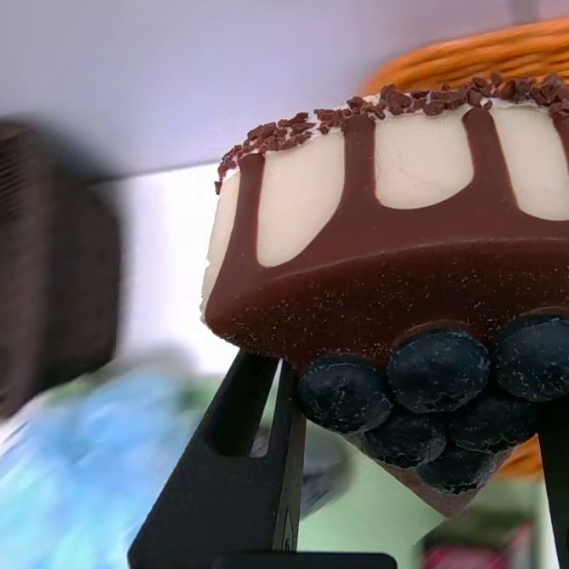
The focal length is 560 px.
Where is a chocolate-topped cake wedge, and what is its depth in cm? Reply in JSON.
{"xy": [442, 237], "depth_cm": 8.4}
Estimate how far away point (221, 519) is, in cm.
8.3
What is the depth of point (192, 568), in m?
0.08
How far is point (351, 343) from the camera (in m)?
0.10
